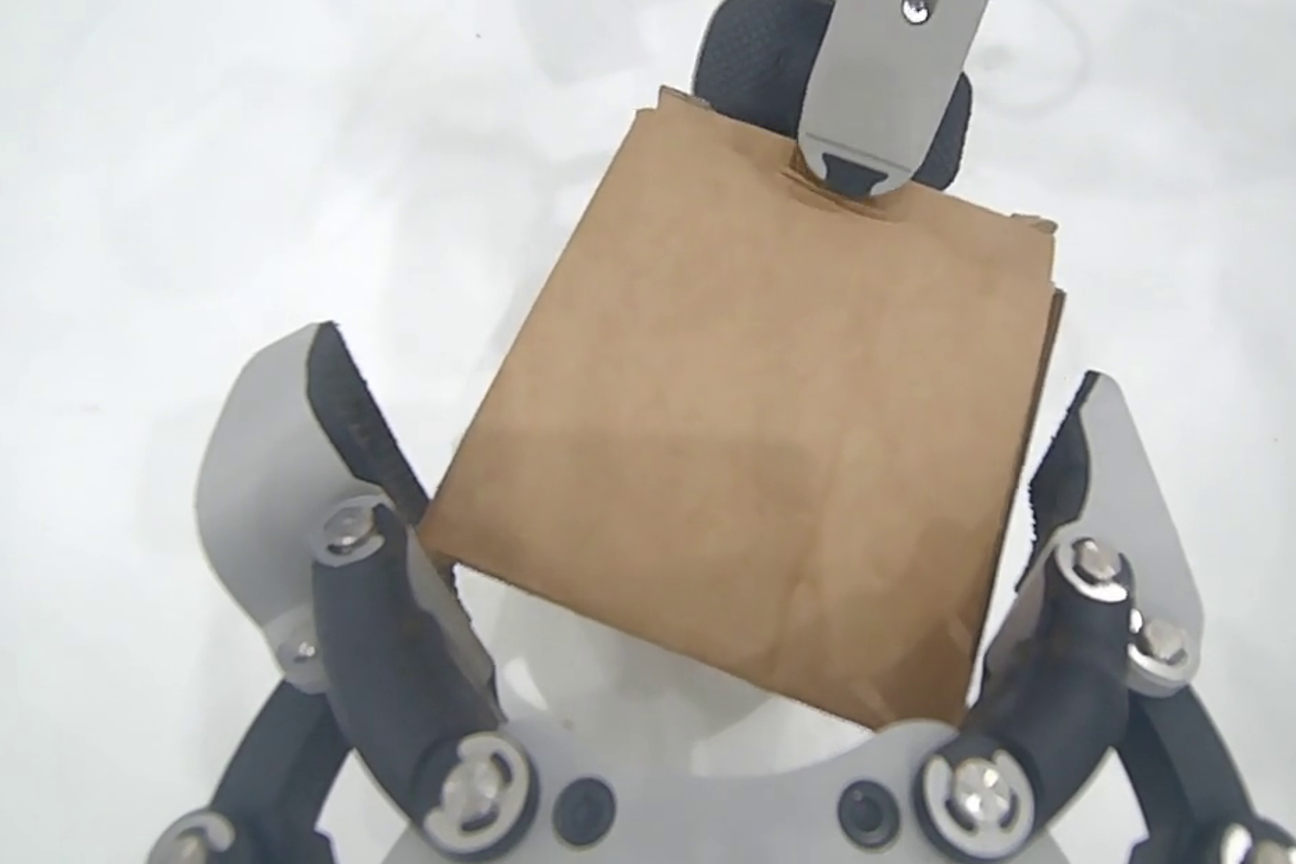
Ignore everything else; how wide is the carton? A rough figure will do.
3 in
Give me the depth of the carton.
[a] 6 in
[b] 4 in
[b]
